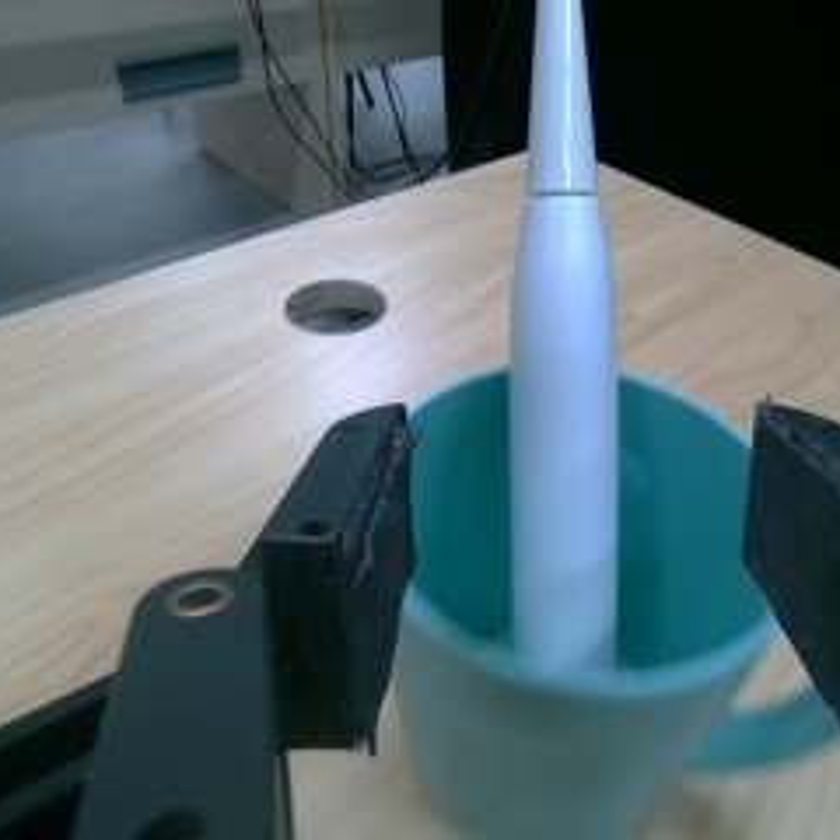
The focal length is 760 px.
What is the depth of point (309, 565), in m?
0.070
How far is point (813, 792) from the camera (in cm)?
21.0
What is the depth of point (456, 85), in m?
1.312
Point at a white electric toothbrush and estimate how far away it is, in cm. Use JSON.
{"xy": [565, 344], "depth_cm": 15.7}
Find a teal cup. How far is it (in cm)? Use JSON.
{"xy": [554, 754], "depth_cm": 13.8}
